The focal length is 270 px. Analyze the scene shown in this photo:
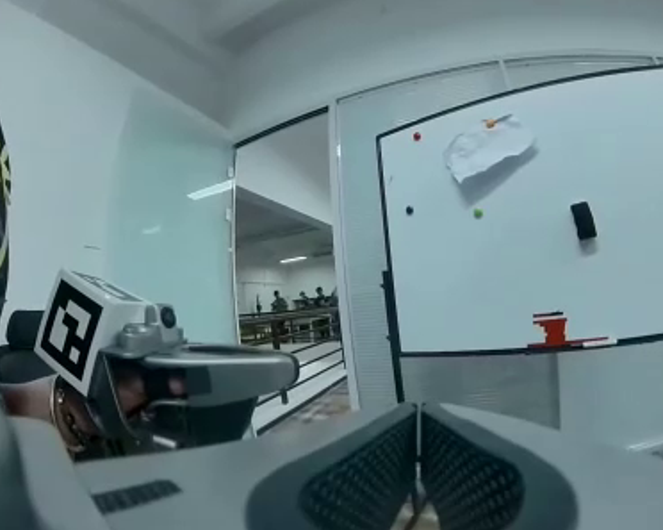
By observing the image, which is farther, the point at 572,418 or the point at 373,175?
the point at 373,175

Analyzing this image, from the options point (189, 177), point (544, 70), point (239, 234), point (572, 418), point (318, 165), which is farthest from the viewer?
point (239, 234)

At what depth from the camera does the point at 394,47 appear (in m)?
1.56

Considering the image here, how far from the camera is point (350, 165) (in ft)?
5.27

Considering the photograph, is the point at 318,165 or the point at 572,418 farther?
the point at 318,165

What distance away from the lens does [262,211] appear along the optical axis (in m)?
2.61

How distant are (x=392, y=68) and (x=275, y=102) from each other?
911mm

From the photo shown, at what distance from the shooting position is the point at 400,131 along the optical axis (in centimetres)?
100.5

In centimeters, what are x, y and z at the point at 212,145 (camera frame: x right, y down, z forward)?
(-91.3, -87.0, 196.4)

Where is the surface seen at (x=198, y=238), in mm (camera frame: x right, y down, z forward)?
(-878, -174, 1795)

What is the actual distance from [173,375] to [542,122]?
1.06 meters

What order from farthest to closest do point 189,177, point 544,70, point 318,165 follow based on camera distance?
point 318,165 > point 189,177 > point 544,70

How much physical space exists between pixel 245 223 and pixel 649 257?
2.86 metres

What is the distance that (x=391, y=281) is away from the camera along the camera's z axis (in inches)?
38.34

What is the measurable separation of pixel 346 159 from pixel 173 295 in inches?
51.58

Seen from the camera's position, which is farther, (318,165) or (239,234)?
(239,234)

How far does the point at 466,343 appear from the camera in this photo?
76.9 cm

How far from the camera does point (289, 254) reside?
2.46 metres

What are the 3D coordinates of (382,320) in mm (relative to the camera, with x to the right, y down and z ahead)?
(260, 294, 1390)

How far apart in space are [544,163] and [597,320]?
1.715 ft

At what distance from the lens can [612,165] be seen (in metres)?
0.49

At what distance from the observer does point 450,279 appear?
0.83m

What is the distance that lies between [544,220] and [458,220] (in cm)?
28.2
